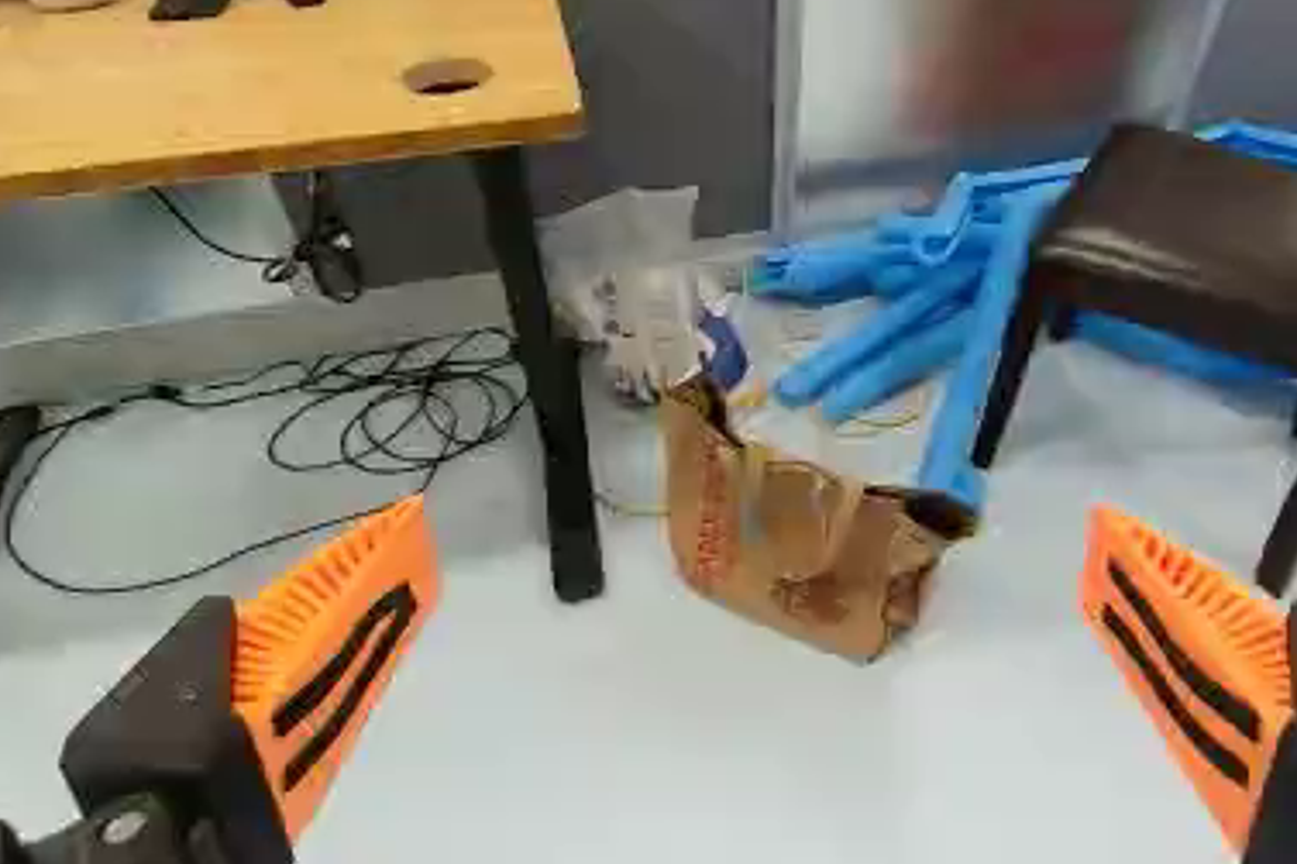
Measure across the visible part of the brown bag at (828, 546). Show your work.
True size ≈ 34.3 cm
Opposite edges: (670, 471), (924, 593)
Apparent size = √((924 - 670)² + (593 - 471)²) = 282 px
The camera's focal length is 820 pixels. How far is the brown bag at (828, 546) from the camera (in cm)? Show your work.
Distance from the camera = focal length · true size / apparent size = 820 · 34.3 / 282 = 99.7 cm
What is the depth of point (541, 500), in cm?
123.6
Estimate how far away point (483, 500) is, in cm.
123.4
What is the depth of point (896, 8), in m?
1.357
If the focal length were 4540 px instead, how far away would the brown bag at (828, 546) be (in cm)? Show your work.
Distance from the camera = focal length · true size / apparent size = 4540 · 34.3 / 282 = 552.2 cm
